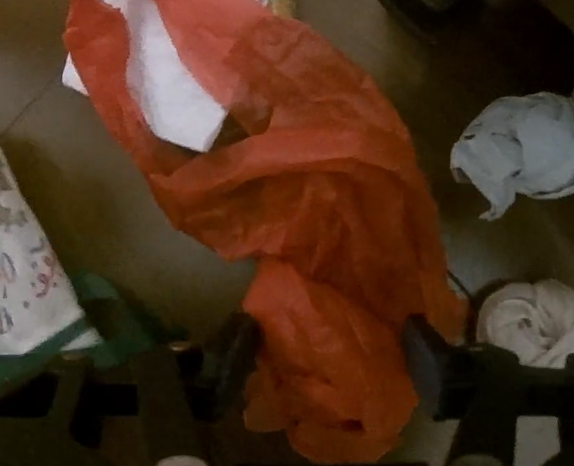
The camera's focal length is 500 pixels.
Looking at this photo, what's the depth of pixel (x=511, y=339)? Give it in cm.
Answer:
16
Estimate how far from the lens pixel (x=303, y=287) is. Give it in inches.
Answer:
5
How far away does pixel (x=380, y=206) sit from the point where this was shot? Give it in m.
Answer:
0.14
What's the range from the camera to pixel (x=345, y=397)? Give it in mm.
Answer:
127
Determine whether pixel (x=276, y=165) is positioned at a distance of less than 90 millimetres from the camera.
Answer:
no
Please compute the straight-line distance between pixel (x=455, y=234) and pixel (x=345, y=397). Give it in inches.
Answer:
4
